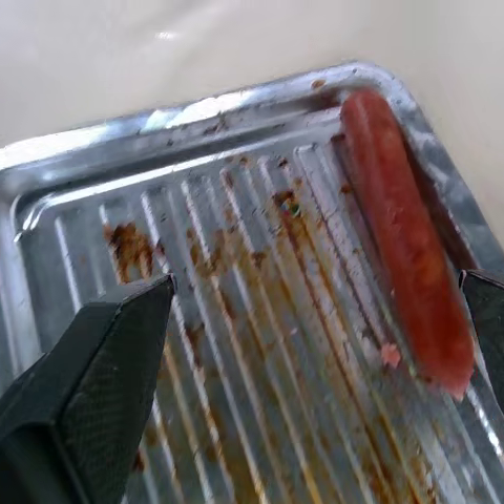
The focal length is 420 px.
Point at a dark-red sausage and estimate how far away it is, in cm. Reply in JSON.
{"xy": [406, 236], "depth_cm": 13.3}
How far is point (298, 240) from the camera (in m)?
0.15
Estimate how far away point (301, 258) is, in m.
0.15
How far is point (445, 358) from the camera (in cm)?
12.1
